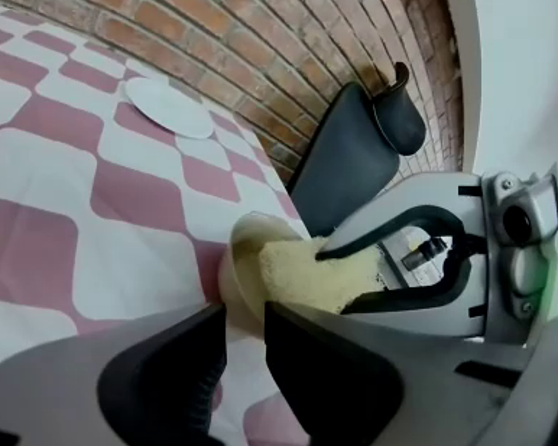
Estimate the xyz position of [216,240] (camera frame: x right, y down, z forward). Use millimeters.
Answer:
(-61, 18, 209)

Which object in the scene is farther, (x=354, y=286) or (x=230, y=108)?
(x=230, y=108)

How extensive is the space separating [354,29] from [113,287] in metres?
0.69

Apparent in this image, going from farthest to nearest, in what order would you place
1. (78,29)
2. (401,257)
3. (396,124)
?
(401,257), (396,124), (78,29)

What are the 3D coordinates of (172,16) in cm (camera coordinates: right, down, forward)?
(-18.8, -38.5, 27.4)

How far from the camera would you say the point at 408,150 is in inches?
28.07

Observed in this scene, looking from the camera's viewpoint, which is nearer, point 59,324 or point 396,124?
point 59,324

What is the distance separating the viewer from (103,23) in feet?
0.73

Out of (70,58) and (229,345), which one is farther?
(70,58)

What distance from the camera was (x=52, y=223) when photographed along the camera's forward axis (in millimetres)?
100

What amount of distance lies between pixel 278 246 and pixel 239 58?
0.46 m

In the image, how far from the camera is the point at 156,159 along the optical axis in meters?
0.21

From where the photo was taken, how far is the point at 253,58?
0.41 metres

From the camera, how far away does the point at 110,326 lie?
0.332ft

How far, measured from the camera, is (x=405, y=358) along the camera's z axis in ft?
0.16

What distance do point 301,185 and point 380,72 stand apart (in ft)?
1.48

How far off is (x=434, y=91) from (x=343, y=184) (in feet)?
1.96

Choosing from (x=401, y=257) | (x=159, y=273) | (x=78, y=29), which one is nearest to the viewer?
(x=159, y=273)

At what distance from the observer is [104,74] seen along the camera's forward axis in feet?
0.71

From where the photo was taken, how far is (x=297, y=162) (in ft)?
2.48

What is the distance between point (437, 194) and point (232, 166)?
276 millimetres

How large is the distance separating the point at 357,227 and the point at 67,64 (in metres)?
0.39

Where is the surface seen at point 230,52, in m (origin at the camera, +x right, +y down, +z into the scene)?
(-0.095, -0.364, 0.379)
